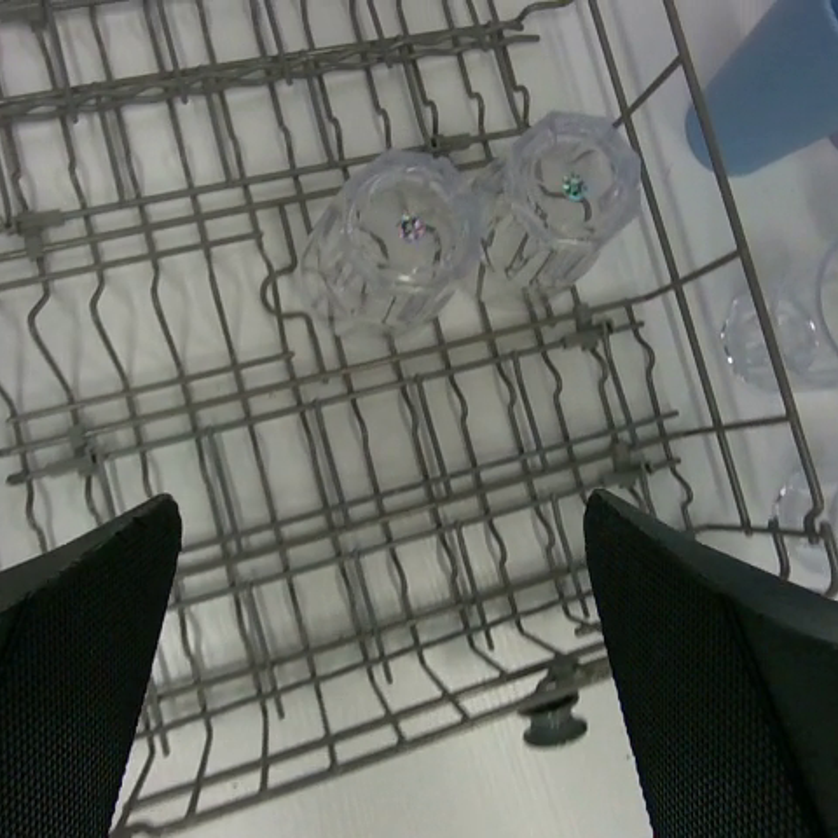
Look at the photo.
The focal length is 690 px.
The lateral move that lines the hand up with the blue cup is 20.7cm right.
The approach-axis offset between the TCP and the blue cup is 25.0cm.
